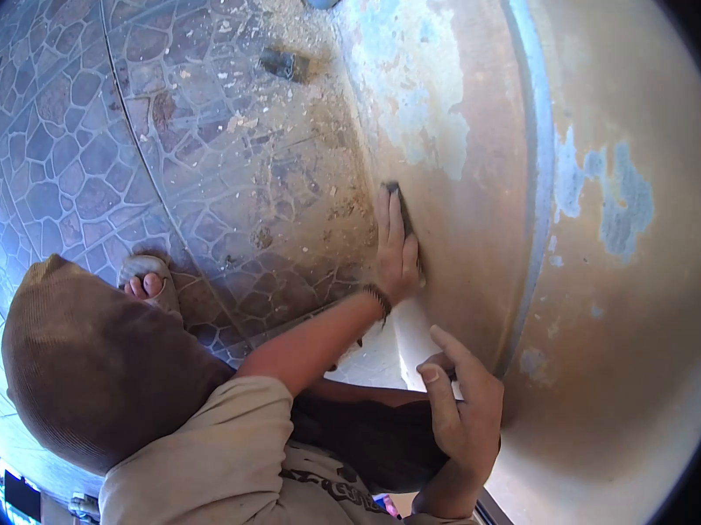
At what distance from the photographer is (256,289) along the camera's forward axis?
1.420 feet

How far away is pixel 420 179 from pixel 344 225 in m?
0.174

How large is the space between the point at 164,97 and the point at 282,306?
39.8 cm

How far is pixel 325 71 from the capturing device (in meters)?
0.314

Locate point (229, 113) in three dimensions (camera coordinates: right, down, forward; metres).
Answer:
(-0.159, -0.201, 0.294)

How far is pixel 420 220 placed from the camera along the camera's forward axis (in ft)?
1.146

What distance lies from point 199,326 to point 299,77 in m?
0.437

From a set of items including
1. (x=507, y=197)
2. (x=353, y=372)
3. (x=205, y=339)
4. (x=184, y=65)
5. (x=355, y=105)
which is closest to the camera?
(x=507, y=197)

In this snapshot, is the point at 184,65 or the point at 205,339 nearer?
the point at 184,65

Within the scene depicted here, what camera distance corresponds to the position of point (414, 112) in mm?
248

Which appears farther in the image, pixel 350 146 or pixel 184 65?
pixel 350 146

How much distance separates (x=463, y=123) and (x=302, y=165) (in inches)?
9.54

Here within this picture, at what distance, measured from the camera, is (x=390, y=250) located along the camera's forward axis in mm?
368

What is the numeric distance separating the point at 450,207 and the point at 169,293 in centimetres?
41.9

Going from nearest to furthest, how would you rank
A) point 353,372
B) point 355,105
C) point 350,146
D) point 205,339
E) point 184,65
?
point 184,65, point 355,105, point 350,146, point 205,339, point 353,372

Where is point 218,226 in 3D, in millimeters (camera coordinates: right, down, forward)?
(-194, -53, 361)

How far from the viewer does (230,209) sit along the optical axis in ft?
1.170

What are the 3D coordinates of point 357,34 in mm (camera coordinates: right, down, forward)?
(16, -283, 246)

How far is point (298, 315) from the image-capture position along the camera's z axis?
496 millimetres

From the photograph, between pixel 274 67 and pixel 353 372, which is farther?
pixel 353 372

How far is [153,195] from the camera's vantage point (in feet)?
0.976

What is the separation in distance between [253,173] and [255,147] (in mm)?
38

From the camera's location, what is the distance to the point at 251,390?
7.84 inches
